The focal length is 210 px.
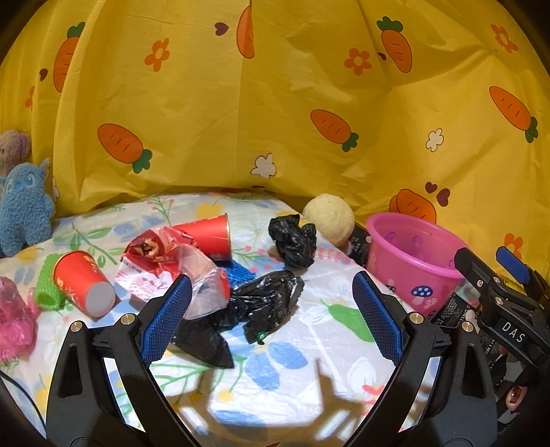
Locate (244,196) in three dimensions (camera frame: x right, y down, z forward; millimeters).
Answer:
(-70, -59, 530)

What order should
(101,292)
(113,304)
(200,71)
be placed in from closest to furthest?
(101,292)
(113,304)
(200,71)

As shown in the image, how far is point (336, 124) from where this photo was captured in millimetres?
536

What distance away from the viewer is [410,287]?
0.255m

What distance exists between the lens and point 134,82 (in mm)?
323

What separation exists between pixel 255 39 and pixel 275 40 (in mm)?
92

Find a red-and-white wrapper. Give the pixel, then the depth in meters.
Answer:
(151, 254), 0.214 meters

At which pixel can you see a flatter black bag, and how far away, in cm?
[261, 306], 21.2 cm

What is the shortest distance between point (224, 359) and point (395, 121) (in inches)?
27.26

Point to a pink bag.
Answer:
[14,316]

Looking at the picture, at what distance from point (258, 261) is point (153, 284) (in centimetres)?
17.3

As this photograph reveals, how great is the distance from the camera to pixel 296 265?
0.309m

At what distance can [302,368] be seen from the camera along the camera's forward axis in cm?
17.3

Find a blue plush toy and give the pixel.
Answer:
(26,206)

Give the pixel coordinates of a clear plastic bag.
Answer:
[203, 285]

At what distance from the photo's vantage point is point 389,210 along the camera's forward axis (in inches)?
21.91

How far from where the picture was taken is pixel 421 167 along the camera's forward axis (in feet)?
1.475

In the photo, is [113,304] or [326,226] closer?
[113,304]

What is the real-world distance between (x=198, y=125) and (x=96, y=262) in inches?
12.74

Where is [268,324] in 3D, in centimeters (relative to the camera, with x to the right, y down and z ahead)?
(-0.4, 11.4, 20.8)

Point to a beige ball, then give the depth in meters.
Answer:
(330, 218), 0.489 meters

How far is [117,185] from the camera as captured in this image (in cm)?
40.3

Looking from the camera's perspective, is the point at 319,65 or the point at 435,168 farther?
the point at 319,65
